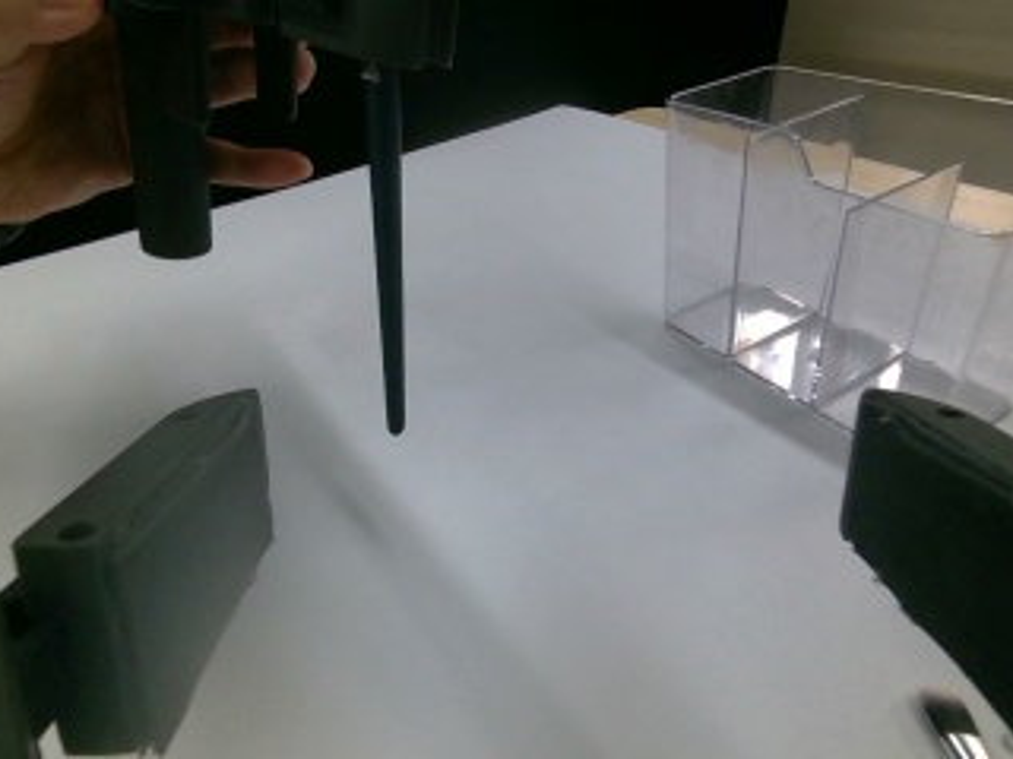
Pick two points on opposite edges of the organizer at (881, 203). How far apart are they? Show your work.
Real size ~ 11.8 cm
Opposite edges: (853, 425), (905, 88)
Apparent size = sqrt((905 - 853)**2 + (425 - 88)**2) = 341 px
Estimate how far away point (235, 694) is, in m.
0.19
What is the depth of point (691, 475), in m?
0.24
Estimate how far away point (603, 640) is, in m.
0.19
